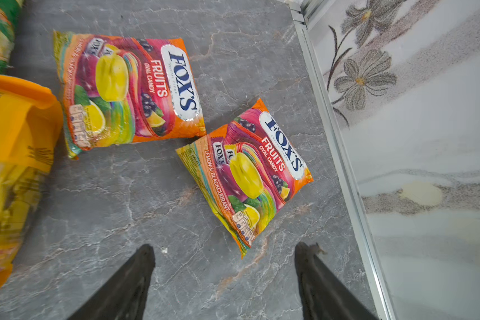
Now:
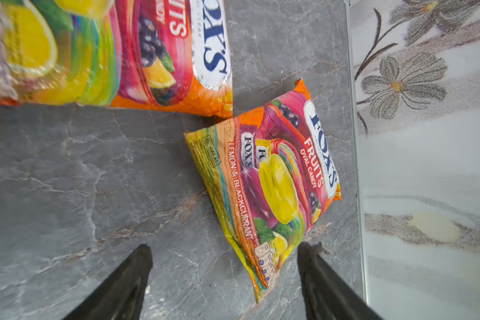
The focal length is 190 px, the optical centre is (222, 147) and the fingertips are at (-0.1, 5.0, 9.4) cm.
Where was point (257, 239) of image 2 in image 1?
[232, 209]
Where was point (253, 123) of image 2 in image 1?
[220, 135]
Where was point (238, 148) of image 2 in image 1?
[212, 153]
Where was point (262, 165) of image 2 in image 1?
[231, 161]
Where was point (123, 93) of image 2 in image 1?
[138, 134]
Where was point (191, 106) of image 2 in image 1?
[178, 133]
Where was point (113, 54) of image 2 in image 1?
[130, 115]
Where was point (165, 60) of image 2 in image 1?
[157, 111]
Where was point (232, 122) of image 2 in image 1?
[205, 137]
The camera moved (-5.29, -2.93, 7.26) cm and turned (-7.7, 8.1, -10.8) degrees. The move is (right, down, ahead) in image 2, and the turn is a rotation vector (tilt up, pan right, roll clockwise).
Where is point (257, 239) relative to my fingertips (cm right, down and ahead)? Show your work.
Match in image 1: (232, 209)
Lens distortion: small
Corrected for the turn = (232, 209) rotated by (7.7, -8.1, 10.8) degrees = (196, 180)
Disparity in x = 196 − 257 = -61 px
Pixels from centre = 196 − 222 = -26 px
Depth = (focal length × move right − pixels from centre × move ahead) ÷ disparity = (190 × (-5.29) − (-26) × 7.26) ÷ (-61) = (-1005.1 − (-188.76)) ÷ (-61) = -816.34 ÷ (-61) = 13.4 cm
Right of the camera ≈ 2.5 cm
Down from the camera ≈ 6.1 cm
From the fingertips = (right, down, depth) − fingertips = (2.5, 6.1, 13.4) − (-0.1, 5.0, 9.4) = (2.6, 1.1, 4.0) cm
Between the fingers? no
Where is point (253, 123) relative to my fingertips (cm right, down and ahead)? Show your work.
Match in image 1: (220, 135)
Lens distortion: small
Corrected for the turn = (220, 135) rotated by (7.7, -8.1, 10.8) degrees = (198, 106)
Disparity in x = 198 − 253 = -55 px
Pixels from centre = 198 − 222 = -24 px
Depth = (focal length × move right − pixels from centre × move ahead) ÷ disparity = (190 × (-5.29) − (-24) × 7.26) ÷ (-55) = (-1005.1 − (-174.24)) ÷ (-55) = -830.86 ÷ (-55) = 15.1 cm
Right of the camera = (x − centre x) × depth ÷ focal length = (253 − 222) × 15.1 ÷ 190 = 2.5 cm
Down from the camera = (y − centre y) × depth ÷ focal length = (123 − 147) × 15.1 ÷ 190 = -1.9 cm
From the fingertips = (right, down, depth) − fingertips = (2.5, -1.9, 15.1) − (-0.1, 5.0, 9.4) = (2.6, -6.9, 5.7) cm
Between the fingers? no
